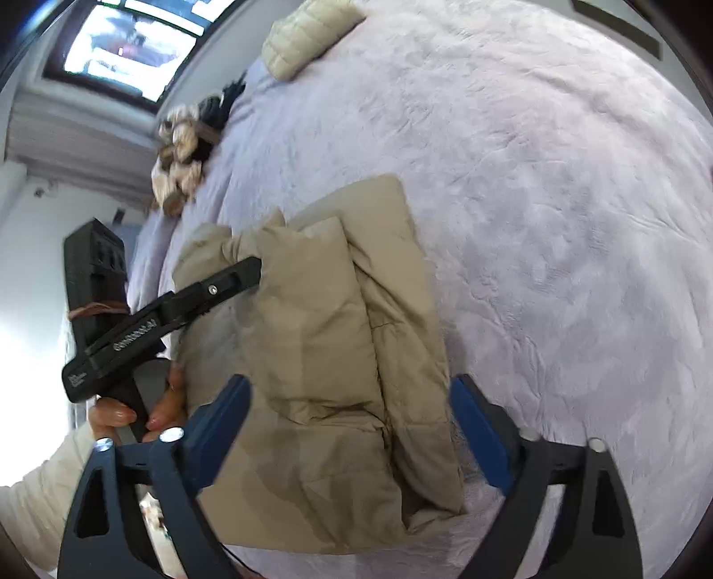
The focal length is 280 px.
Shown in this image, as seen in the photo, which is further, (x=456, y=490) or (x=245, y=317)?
(x=245, y=317)

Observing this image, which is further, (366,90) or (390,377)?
(366,90)

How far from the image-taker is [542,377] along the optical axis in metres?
0.120

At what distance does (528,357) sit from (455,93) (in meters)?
0.229

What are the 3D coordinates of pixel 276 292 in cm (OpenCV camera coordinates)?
(-4.2, -0.7, 16.1)

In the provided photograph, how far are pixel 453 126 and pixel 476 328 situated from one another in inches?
6.58

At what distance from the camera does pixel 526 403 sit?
4.83 inches

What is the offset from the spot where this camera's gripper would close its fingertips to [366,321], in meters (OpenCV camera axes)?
(0.010, -0.027, 0.031)

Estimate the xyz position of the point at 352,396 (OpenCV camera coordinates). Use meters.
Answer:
(0.003, 0.051, 0.147)

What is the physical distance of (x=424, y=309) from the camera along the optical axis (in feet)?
0.497

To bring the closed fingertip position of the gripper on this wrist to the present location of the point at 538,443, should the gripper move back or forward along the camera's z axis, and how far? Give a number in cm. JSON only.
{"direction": "back", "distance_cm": 7.3}

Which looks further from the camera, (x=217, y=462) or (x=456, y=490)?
(x=456, y=490)

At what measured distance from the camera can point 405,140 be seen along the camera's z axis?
21.8cm

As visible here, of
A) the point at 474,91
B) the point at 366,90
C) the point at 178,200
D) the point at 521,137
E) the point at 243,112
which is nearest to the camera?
the point at 521,137

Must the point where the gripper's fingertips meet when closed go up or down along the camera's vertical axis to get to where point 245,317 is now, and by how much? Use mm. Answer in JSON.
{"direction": "up", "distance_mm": 28}

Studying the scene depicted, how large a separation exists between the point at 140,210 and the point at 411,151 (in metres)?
2.562

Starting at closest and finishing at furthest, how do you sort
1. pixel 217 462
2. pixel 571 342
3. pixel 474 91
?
pixel 217 462
pixel 571 342
pixel 474 91

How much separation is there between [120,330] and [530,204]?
0.266 meters

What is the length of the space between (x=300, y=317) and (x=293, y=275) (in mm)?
25

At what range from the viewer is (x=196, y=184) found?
2.369 ft

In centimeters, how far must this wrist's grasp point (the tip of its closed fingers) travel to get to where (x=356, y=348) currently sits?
2.9

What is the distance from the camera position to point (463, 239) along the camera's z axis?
173mm

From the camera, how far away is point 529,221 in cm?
13.9

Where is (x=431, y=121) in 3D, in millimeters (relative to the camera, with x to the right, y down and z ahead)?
(75, -165, 199)

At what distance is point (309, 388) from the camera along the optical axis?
0.484ft

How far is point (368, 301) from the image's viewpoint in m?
0.167

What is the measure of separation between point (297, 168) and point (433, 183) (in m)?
0.217
